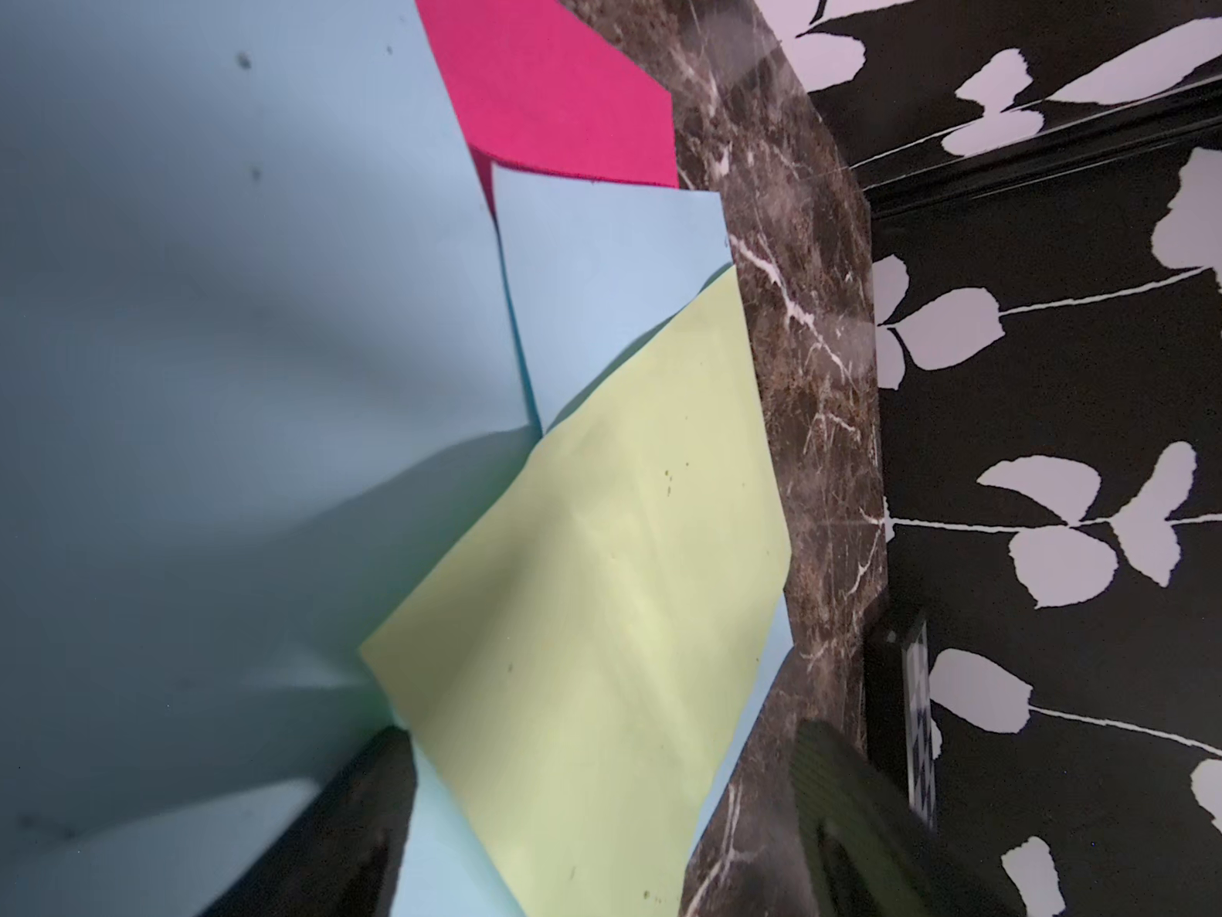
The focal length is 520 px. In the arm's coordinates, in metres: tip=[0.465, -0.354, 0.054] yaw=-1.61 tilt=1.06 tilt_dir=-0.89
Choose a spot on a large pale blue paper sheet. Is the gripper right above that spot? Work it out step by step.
Large pale blue paper sheet: at (200, 413)
Spot straight below the gripper: (488, 711)
Offset right in the image ≈ -0.056 m
Offset up in the image ≈ 0.052 m
Image right, in the arm's axes = (cos(yaw), sin(yaw)) = (cos(-1.61), sin(-1.61)) = (-0.039, -0.999)
Image up, in the arm's axes = (-sin(yaw), cos(yaw)) = (0.999, -0.039)
Move = offset right × image right + offset up × image up = -0.056 × (-0.039, -0.999) + 0.052 × (0.999, -0.039) = (0.054, 0.054) m
New position = tip + move = (0.465, -0.354) + (0.054, 0.054) = (0.519, -0.300) m
Distance to move = √(0.054² + 0.054²) = 0.076 m
Lined up (within 0.02 m)? 0.076 ≥ 0.02, so no
